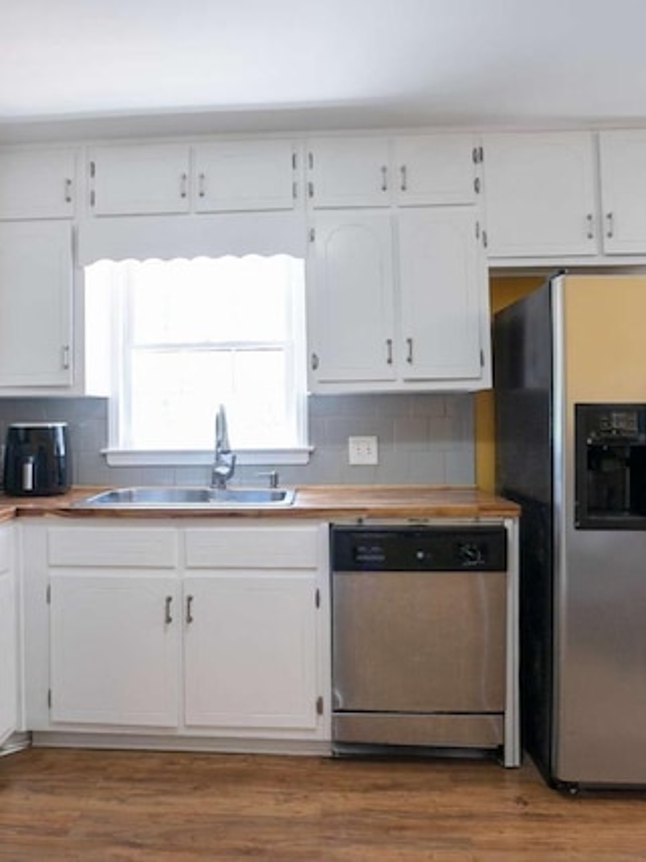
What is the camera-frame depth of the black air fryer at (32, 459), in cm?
275.8
